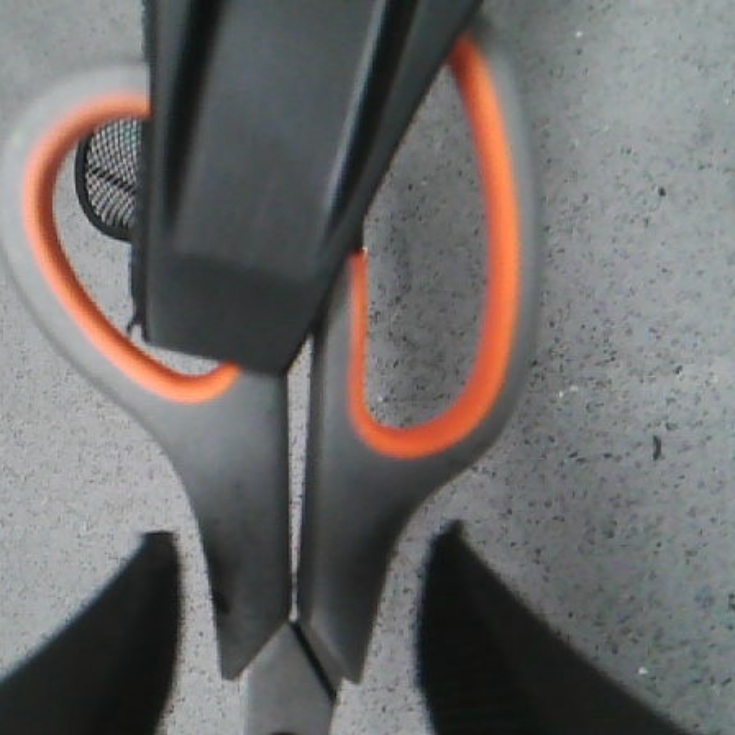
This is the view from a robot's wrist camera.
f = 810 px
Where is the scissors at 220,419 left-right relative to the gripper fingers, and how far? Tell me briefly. That's 0.011 meters left.
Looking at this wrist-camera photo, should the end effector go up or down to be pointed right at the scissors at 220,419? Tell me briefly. Up, in the image.
